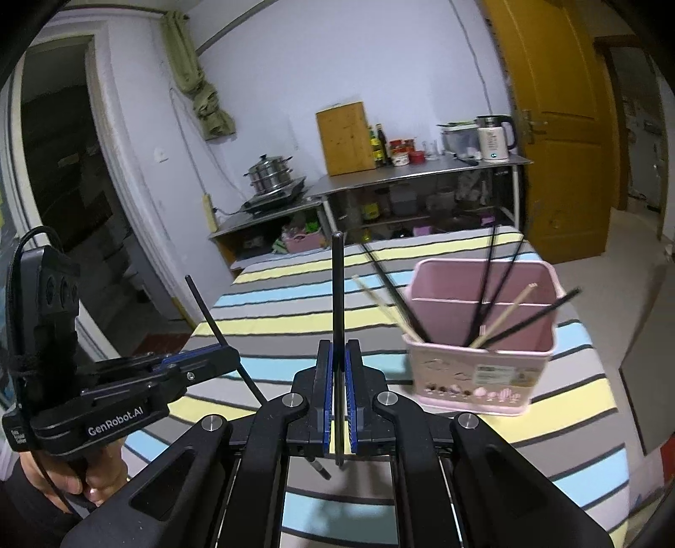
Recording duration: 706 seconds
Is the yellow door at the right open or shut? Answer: The yellow door is open.
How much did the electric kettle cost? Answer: Can't tell from the photo
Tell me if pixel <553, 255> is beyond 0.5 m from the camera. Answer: yes
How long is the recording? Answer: The recording lasts 706 seconds.
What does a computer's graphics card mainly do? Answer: It processes and produces the images shown on the screen.
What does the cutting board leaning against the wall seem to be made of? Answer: Wood
